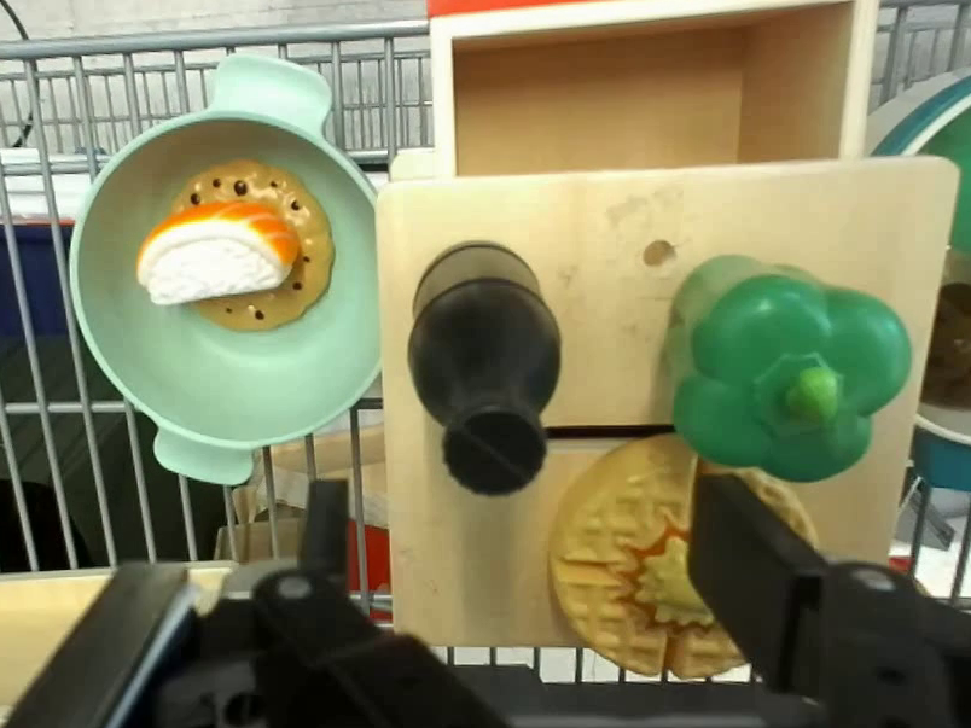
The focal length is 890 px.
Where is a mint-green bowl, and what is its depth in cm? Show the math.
Position in the image: (121, 229)
Endpoints: (151, 128), (336, 417)
Size in pixels = √((336 - 151)² + (417 - 128)²) = 343 px
Actual size ≈ 11.8 cm
Depth = focal length × actual size / size in pixels = 890 × 11.8 / 343 = 30.6 cm
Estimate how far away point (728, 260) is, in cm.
22.3
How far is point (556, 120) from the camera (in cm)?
31.8
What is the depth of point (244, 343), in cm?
36.0
